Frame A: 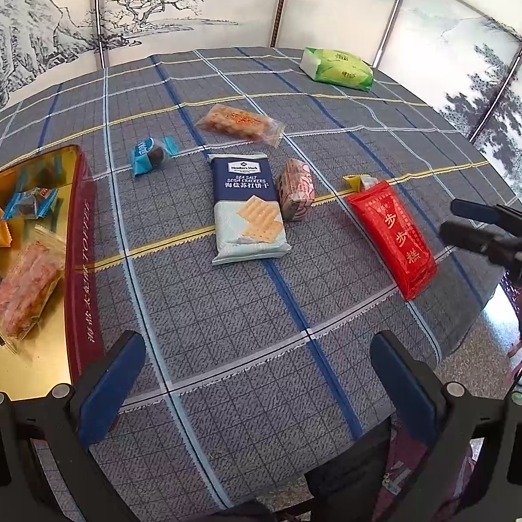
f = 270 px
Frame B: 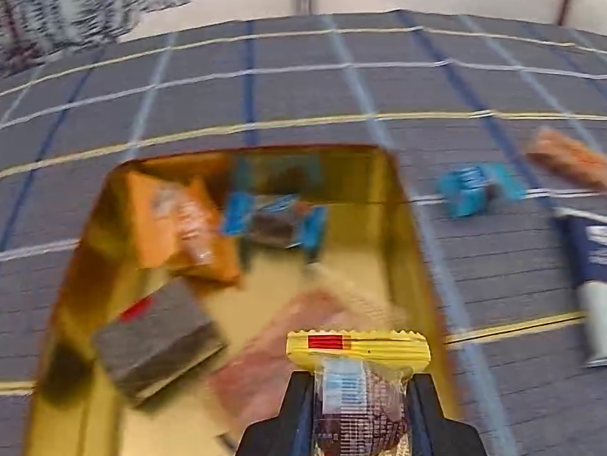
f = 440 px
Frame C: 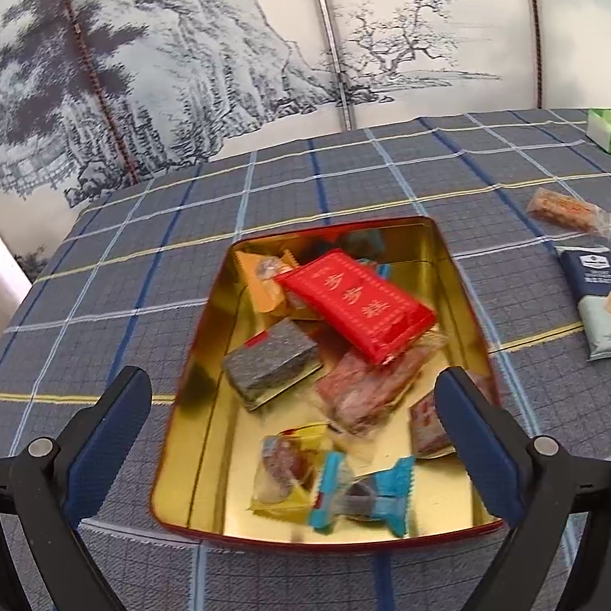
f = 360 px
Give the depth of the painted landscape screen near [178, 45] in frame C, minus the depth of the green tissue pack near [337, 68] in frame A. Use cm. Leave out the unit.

19.1

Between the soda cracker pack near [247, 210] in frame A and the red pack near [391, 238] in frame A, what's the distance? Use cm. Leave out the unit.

13.1

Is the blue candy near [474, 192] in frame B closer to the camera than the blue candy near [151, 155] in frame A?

No.

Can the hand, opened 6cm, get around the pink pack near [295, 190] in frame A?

Yes.

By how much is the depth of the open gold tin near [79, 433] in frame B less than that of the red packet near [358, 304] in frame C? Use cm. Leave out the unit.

6.6

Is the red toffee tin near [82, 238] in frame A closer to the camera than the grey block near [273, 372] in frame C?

Yes.

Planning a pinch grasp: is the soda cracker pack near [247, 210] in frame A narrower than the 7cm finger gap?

Yes.

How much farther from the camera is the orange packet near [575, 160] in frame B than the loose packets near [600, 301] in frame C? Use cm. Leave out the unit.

11.9

